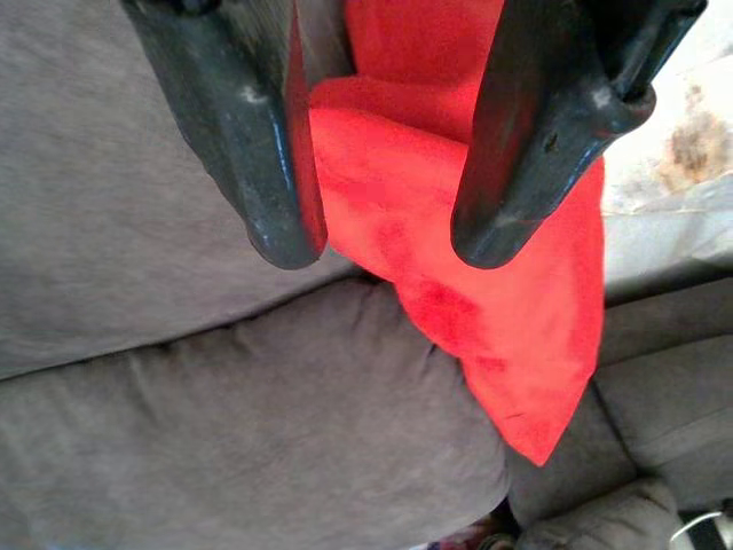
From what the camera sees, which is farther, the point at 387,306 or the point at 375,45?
the point at 387,306

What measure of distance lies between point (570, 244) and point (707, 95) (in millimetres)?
750

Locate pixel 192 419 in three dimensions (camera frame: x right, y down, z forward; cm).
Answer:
(-13.3, 11.0, 34.3)

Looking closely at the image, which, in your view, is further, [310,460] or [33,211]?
[310,460]

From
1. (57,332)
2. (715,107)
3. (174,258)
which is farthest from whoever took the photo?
(715,107)

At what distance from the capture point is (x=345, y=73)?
11.40 inches

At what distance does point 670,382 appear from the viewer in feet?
2.828

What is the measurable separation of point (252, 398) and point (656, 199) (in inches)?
35.42

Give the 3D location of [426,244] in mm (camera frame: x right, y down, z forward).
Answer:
(25, -13, 194)

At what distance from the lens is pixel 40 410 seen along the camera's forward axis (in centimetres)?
39.4

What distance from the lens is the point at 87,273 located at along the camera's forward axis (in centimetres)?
28.8

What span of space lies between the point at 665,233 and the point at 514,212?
1084 mm

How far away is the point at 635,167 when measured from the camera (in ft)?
2.738

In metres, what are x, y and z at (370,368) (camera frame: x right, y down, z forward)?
(0.001, 0.065, 0.314)

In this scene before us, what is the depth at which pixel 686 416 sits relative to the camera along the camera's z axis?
0.832 meters

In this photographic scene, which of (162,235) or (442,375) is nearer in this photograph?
(162,235)

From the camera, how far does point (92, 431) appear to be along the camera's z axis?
1.223 ft

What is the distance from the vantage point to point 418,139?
17.8cm

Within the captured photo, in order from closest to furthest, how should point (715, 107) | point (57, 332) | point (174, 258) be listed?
point (174, 258), point (57, 332), point (715, 107)

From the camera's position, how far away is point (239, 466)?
0.338 m

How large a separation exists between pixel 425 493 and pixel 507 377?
0.119 m

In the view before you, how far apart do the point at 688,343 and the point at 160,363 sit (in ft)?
3.187
